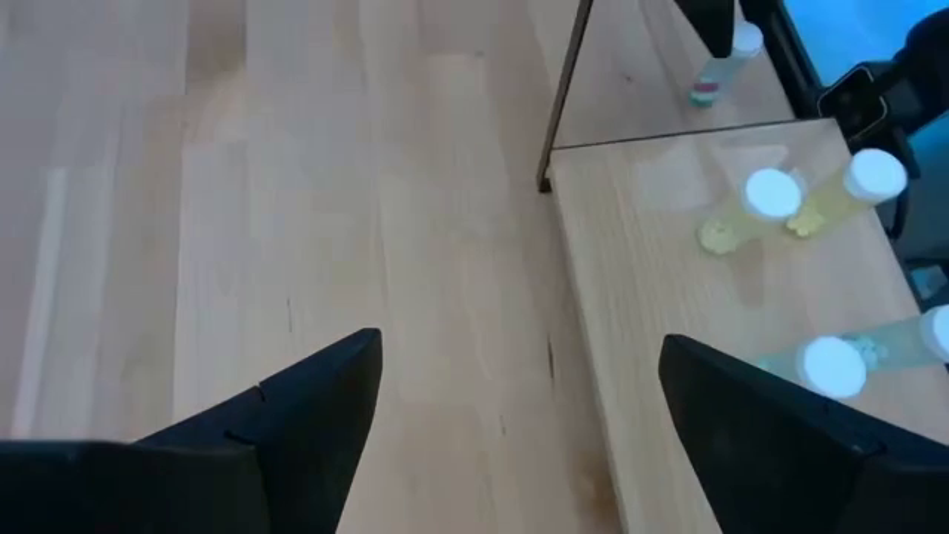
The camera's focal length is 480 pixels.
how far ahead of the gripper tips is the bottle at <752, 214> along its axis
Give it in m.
0.133 meters
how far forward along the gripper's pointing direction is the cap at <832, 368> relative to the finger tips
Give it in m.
0.083 meters
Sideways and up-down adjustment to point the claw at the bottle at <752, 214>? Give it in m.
Right by 0.123 meters / up by 0.002 meters
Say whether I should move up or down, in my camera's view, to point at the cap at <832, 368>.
Down
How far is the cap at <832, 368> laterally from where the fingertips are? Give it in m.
Right by 0.142 meters
